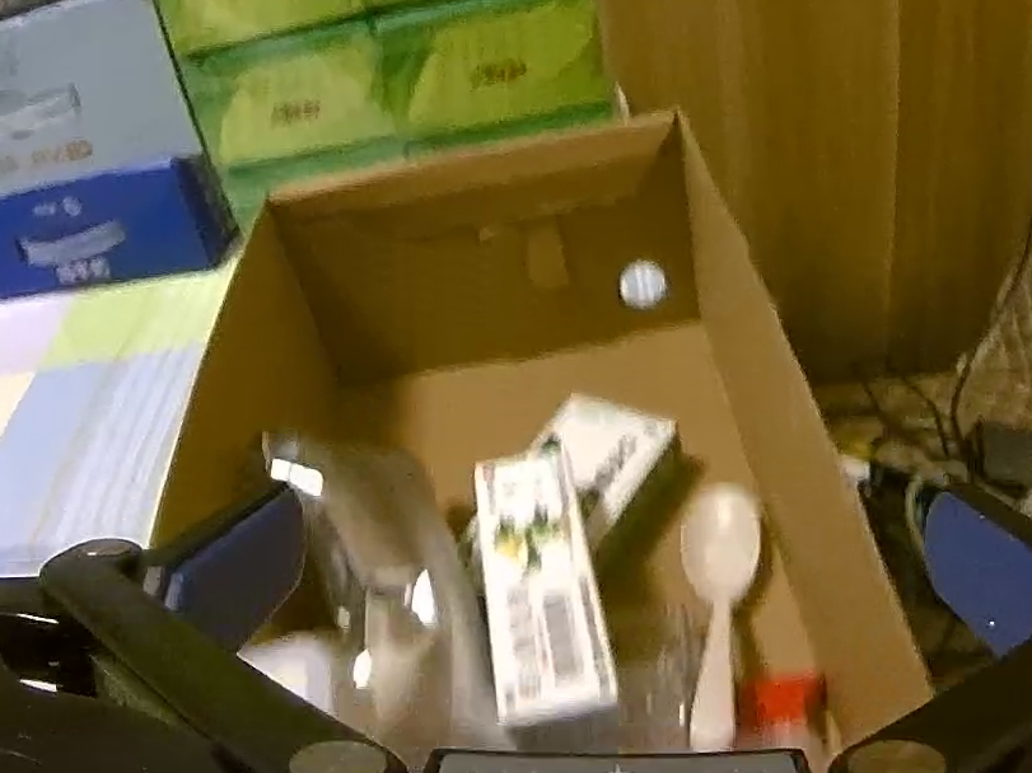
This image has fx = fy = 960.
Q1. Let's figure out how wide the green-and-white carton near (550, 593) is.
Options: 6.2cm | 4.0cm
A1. 4.0cm

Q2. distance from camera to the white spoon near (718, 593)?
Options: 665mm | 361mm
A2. 361mm

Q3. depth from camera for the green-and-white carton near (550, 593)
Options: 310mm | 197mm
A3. 310mm

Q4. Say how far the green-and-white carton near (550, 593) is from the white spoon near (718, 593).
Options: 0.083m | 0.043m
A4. 0.083m

